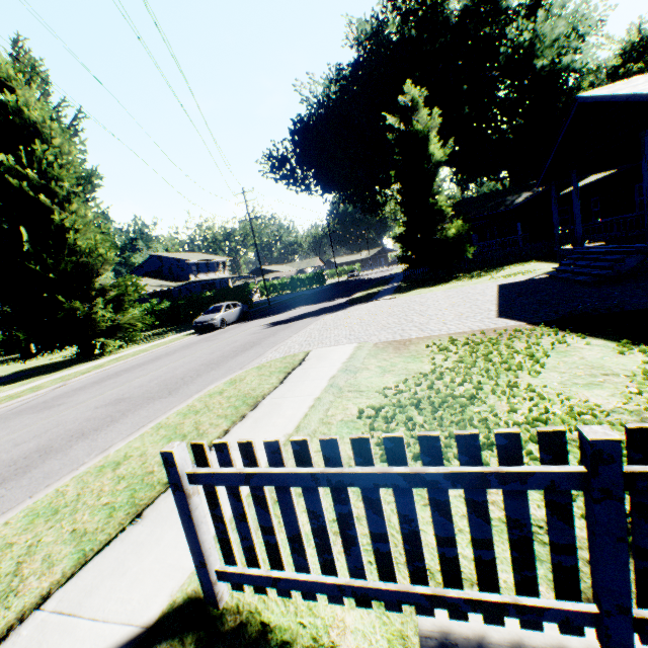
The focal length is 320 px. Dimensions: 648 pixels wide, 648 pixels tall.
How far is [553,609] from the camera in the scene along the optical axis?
1737 mm

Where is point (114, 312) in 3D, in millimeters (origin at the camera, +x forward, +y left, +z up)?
(20500, 13229, 737)

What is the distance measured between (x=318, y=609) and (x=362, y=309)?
14.7 metres

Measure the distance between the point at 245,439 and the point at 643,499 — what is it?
7.00 feet

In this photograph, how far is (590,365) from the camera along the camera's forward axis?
5285mm

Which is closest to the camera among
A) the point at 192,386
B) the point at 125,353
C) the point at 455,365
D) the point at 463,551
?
the point at 463,551

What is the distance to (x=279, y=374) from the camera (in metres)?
7.89

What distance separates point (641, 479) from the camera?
4.89 feet

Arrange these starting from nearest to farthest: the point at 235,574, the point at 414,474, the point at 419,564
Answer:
1. the point at 414,474
2. the point at 419,564
3. the point at 235,574

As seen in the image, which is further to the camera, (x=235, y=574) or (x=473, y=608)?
(x=235, y=574)

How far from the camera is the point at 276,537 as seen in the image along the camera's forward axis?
2.24 meters

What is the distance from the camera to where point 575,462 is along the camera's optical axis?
3607 mm

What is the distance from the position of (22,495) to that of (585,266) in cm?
1824

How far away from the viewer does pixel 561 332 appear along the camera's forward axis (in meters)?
7.05

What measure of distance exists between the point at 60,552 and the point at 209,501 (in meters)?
2.23

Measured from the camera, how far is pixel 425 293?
1858cm

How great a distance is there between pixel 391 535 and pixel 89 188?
25.7 metres

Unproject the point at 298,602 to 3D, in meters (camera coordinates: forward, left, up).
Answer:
(2.43, 0.19, -2.10)

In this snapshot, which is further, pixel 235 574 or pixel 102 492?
pixel 102 492

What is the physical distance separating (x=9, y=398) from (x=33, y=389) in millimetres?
898

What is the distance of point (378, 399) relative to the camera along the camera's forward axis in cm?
553

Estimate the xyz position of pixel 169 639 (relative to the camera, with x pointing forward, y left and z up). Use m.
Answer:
(2.20, 1.05, -2.14)

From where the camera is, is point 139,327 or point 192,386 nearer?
point 192,386
